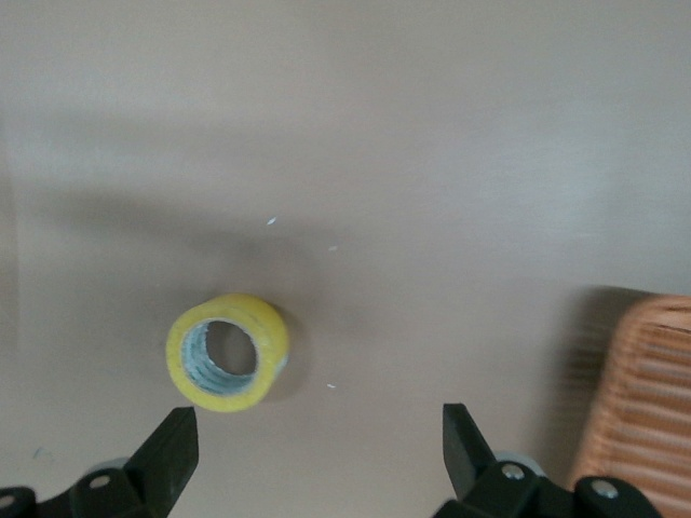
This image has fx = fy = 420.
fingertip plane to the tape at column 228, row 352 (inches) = 11
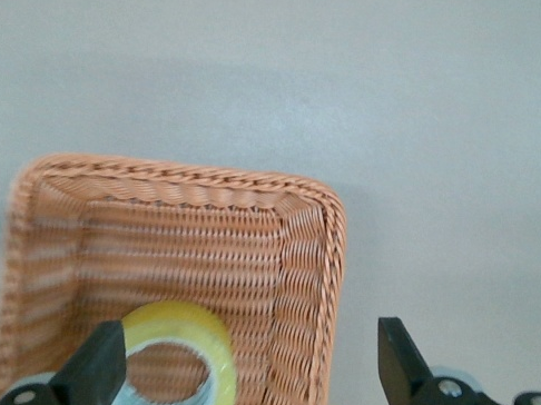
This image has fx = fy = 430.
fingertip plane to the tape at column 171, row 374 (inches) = 8
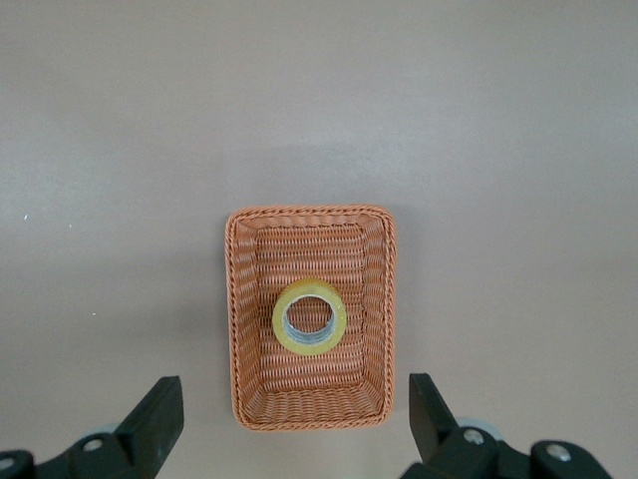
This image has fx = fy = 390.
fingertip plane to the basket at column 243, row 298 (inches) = 16
